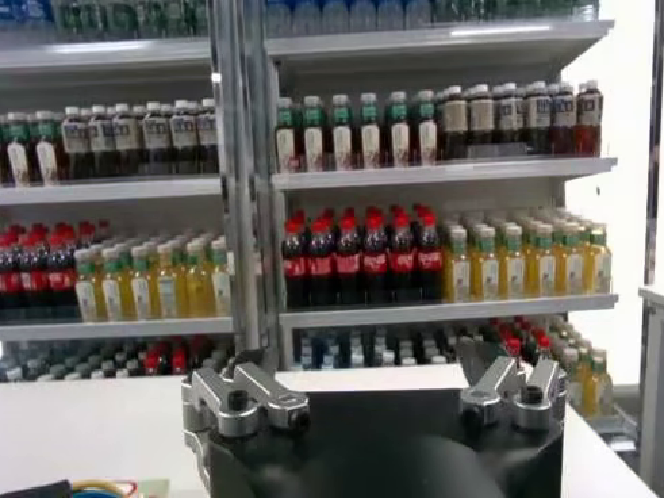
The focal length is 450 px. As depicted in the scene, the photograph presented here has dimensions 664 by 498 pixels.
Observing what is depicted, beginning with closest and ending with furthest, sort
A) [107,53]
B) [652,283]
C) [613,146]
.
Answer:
[652,283] → [107,53] → [613,146]

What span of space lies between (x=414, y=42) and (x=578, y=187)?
2.440 feet

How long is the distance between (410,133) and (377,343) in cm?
59.0

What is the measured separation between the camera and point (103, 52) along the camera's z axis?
3.847 feet

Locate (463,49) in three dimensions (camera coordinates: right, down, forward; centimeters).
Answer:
(35.7, -53.9, 119.4)

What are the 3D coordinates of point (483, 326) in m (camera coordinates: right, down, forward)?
(0.464, 0.237, 1.339)

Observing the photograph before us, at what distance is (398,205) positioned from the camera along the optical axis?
1.459 metres

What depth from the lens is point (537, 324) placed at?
4.199ft

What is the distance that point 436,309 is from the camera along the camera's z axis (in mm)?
1131

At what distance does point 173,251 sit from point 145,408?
2.340ft

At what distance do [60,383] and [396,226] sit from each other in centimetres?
79.6

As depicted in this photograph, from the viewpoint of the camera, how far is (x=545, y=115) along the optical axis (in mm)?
1126

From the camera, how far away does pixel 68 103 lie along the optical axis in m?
1.508

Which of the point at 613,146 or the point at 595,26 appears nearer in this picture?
the point at 595,26

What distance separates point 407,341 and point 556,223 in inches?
20.77

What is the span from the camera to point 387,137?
3.882ft

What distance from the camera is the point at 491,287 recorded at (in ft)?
3.749

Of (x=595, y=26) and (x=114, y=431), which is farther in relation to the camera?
(x=595, y=26)

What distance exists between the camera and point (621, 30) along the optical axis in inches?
55.58

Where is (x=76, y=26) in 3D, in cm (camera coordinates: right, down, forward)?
(-66.4, -58.0, 121.1)

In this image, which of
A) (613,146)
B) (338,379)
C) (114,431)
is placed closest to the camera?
(114,431)

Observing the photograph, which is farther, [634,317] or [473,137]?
[634,317]

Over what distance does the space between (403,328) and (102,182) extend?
0.947 meters
